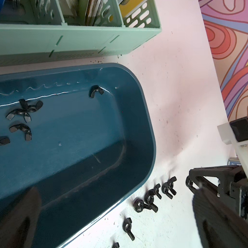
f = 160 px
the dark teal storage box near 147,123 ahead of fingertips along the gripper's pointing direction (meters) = 0.150
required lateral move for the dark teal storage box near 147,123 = right
